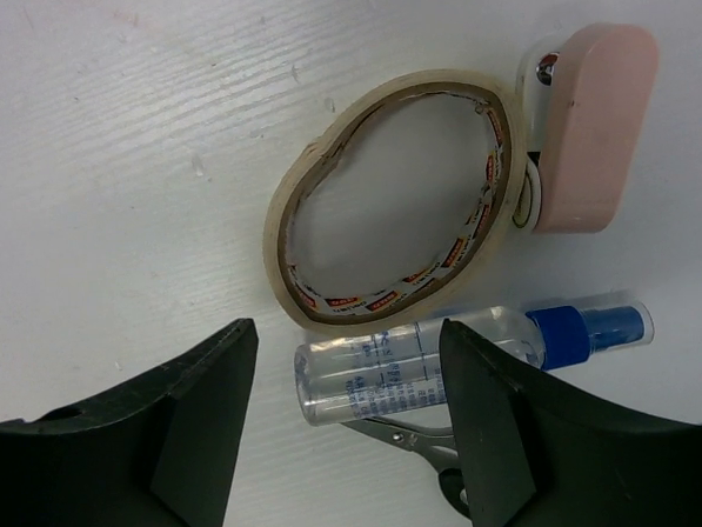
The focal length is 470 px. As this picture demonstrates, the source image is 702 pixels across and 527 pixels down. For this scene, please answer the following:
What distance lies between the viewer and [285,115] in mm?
163

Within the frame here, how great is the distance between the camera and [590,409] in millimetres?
76

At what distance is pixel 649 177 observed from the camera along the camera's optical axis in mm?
170

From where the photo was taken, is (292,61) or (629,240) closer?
(292,61)

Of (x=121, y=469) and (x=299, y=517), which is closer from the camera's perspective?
(x=121, y=469)

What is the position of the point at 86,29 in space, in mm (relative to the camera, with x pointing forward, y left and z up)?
(154, 89, 79)

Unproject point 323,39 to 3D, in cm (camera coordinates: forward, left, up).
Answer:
(15.5, 0.9, 7.5)

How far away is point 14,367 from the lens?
19.4 cm

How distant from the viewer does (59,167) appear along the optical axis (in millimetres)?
168

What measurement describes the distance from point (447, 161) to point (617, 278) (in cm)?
8.4

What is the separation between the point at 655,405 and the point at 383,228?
144 millimetres

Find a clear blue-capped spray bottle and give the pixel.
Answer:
(374, 374)

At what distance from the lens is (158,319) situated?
18.7cm

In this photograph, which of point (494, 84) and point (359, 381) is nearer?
point (494, 84)

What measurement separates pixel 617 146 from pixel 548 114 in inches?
0.85

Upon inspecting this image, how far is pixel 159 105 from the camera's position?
0.161 meters

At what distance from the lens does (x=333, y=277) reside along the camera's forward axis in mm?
180

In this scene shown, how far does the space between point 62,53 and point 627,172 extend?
186 mm
